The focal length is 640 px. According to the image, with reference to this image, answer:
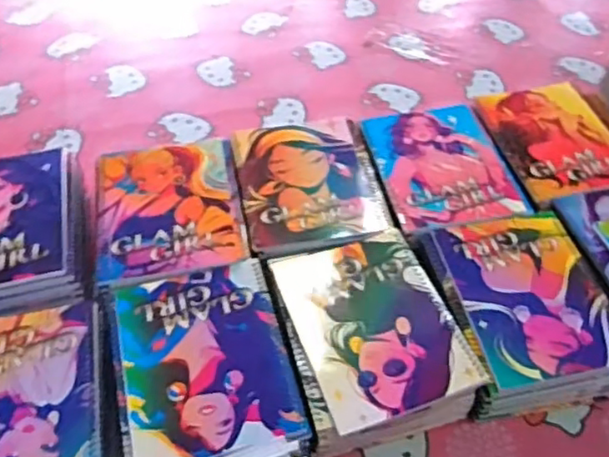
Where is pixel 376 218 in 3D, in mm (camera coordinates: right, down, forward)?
(81, -11, 714)

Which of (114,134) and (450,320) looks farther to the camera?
(114,134)

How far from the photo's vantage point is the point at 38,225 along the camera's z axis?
716mm

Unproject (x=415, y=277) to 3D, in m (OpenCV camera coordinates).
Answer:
(0.116, 0.051, 0.658)

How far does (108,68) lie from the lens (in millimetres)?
1028

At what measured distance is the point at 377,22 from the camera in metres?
1.12

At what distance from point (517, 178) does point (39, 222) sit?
553mm

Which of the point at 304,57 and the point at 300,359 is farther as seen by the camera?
the point at 304,57

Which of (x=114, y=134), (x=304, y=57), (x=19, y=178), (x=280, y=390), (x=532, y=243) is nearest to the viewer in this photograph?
(x=280, y=390)

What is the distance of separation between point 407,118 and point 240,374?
420 millimetres

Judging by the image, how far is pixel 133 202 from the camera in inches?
28.89

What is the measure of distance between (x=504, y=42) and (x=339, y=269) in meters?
0.61

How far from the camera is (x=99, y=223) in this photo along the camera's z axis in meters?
0.71

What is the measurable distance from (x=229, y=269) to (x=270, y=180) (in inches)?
5.35

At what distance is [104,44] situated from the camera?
1.07 metres

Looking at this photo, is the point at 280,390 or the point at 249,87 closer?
the point at 280,390

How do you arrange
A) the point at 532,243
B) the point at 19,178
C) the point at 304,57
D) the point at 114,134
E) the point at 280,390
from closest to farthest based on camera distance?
the point at 280,390 < the point at 532,243 < the point at 19,178 < the point at 114,134 < the point at 304,57

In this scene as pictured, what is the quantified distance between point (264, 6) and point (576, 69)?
0.56 m

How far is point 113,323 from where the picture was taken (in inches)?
24.69

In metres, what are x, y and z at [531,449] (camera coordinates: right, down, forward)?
(0.223, 0.217, 0.611)

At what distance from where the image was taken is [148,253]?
68.6 centimetres

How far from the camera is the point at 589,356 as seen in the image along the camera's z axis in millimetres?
599

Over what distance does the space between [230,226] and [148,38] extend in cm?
52.5
